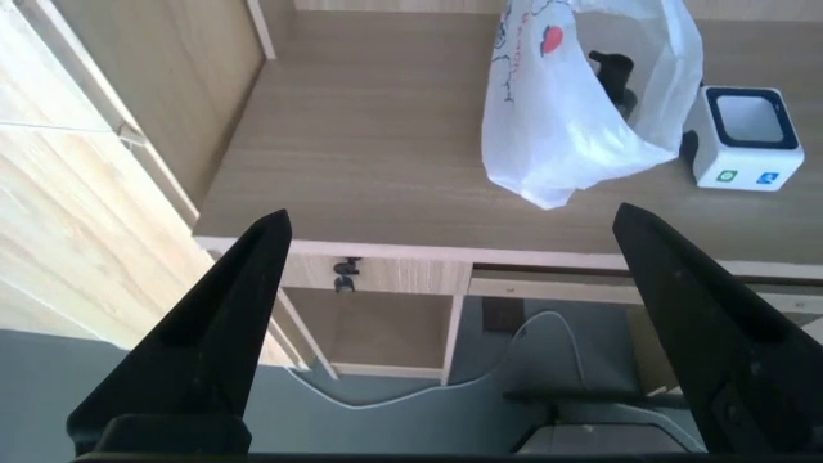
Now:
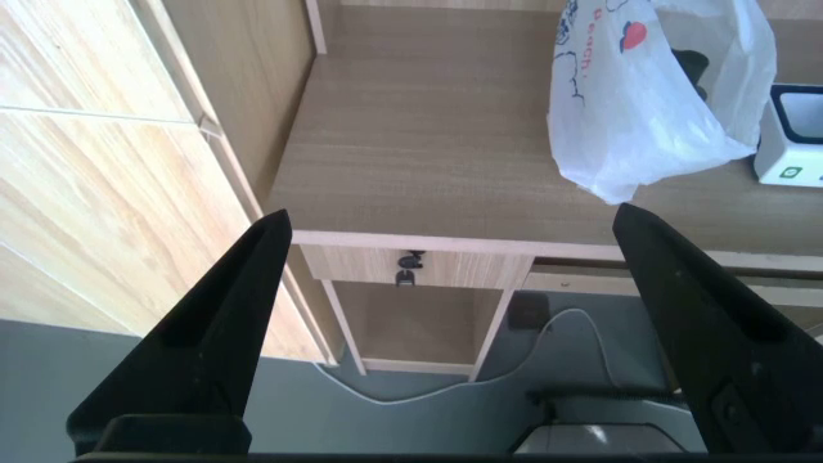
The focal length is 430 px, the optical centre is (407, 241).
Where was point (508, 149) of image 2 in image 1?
[448, 154]
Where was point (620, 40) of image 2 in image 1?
[540, 44]
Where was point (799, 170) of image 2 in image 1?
[734, 174]
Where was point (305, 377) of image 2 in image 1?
[278, 382]
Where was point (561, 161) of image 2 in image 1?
[490, 166]
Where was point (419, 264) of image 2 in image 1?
[356, 270]
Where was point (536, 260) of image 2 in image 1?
[475, 266]
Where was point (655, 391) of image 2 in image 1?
[628, 394]
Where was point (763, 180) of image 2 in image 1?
[700, 184]
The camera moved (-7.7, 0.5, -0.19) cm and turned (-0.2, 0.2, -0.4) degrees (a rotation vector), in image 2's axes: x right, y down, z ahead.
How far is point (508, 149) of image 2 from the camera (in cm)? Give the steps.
Match in image 1: (448, 154)
Lens distortion: small
Corrected for the turn = (448, 154) rotated by (0.2, -0.2, 0.4) degrees = (447, 153)
Shift in x = 447 - 508 = -61 px
Pixels from centre = 447 - 407 = 40 px
Depth = (focal length * move right - pixels from centre * move ahead) / shift = (430 * (-7.7) - 40 * (-0.19)) / (-61) = (-3311 - (-7.6)) / (-61) = -3303.4 / (-61) = 54.2 cm
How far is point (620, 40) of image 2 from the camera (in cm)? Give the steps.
Match in image 1: (540, 44)
Lens distortion: small
Corrected for the turn = (540, 44) rotated by (0.2, -0.2, 0.4) degrees = (540, 43)
Shift in x = 540 - 620 = -80 px
Pixels from centre = 540 - 407 = 133 px
Depth = (focal length * move right - pixels from centre * move ahead) / shift = (430 * (-7.7) - 133 * (-0.19)) / (-80) = (-3311 - (-25.27)) / (-80) = -3285.73 / (-80) = 41.1 cm
